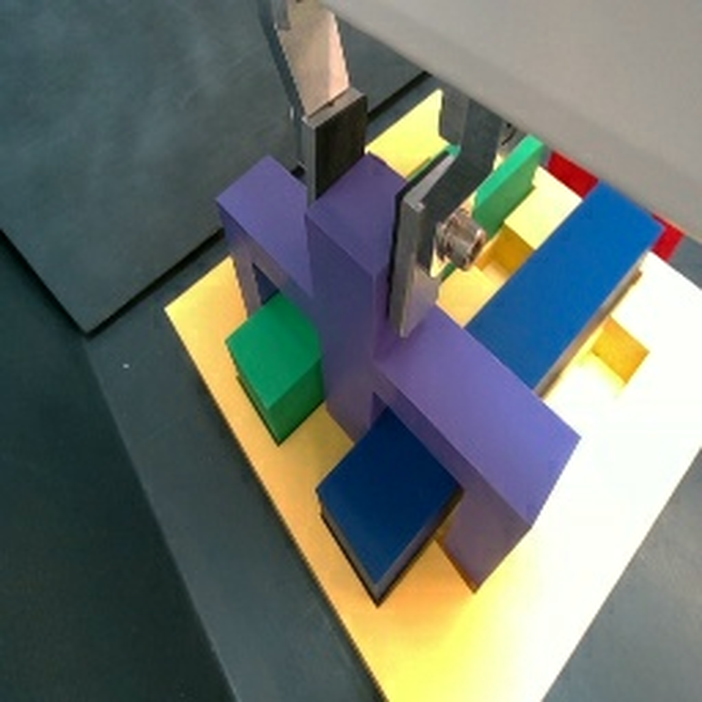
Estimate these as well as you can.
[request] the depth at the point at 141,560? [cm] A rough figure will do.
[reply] 22 cm.
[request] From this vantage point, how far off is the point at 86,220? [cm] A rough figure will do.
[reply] 30 cm.
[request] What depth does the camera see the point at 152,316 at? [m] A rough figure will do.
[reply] 0.32 m.
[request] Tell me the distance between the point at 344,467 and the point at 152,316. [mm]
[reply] 214 mm.
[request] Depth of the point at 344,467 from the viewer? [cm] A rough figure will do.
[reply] 17 cm.
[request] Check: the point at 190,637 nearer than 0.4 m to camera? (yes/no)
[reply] Yes.
